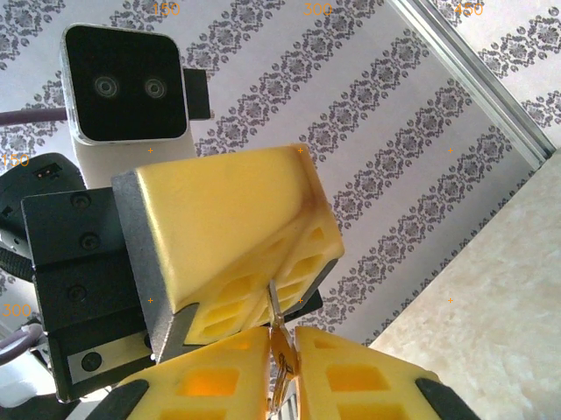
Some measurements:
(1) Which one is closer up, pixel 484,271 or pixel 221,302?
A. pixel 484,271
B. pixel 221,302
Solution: B
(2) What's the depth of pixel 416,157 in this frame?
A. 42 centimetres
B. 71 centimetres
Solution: B
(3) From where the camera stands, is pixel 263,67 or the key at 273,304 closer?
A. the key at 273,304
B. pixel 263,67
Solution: A
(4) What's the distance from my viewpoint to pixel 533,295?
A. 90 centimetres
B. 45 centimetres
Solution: B
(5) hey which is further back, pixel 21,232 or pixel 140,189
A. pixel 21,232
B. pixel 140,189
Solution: A
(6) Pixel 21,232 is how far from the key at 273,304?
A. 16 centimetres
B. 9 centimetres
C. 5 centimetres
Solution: A
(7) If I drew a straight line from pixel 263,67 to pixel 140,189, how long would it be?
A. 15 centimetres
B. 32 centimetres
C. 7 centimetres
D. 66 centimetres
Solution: D
